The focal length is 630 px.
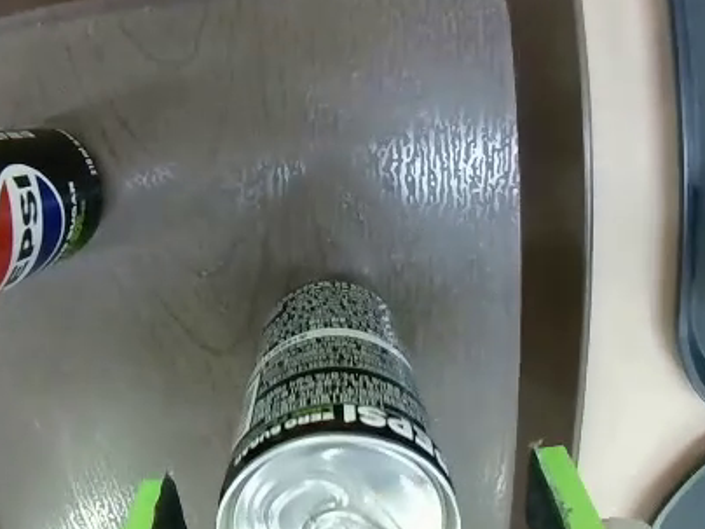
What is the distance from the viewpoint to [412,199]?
0.742ft

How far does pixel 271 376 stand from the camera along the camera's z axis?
15.7 centimetres

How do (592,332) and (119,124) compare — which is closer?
(119,124)

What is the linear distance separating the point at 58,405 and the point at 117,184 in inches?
3.89

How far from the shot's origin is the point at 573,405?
22.6 cm

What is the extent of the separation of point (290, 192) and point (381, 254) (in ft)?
0.130

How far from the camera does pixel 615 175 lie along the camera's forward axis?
0.755ft

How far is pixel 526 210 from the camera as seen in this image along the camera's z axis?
0.747 ft

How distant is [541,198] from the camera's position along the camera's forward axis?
0.730ft

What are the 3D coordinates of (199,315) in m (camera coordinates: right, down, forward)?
(-0.057, 0.019, 0.233)

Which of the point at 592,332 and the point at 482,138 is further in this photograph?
the point at 592,332

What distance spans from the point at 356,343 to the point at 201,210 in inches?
3.54

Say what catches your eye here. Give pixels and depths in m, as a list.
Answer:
- brown tray (269, 123): 0.217 m

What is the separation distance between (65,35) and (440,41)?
136mm

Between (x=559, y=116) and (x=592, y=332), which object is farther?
(x=592, y=332)

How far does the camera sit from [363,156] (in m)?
0.222

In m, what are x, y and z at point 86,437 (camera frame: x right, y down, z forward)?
(-0.112, 0.073, 0.245)

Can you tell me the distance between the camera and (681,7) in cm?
21.2
